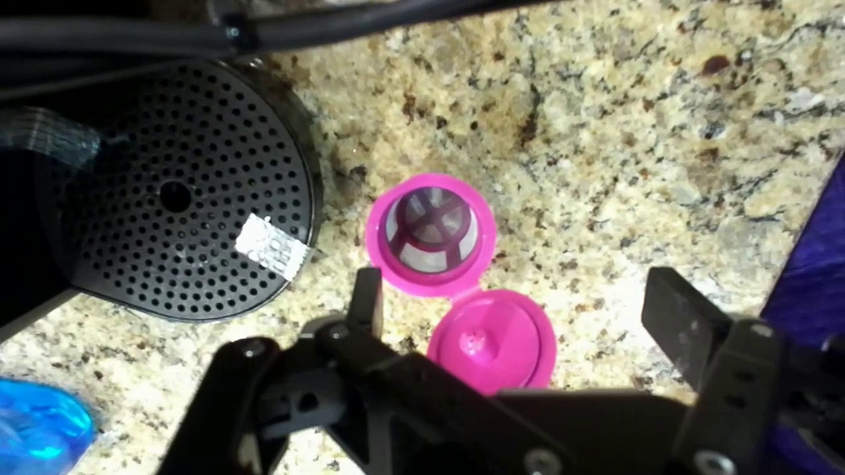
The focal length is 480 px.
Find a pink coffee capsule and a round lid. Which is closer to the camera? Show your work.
Pink coffee capsule: at (430, 238), depth ≈ 23.1 cm
Round lid: at (494, 344), depth ≈ 17.5 cm
Depths: 17.5 < 23.1
Closer: round lid
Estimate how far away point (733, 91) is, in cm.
21.2
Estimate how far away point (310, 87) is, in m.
0.222
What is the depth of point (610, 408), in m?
0.093
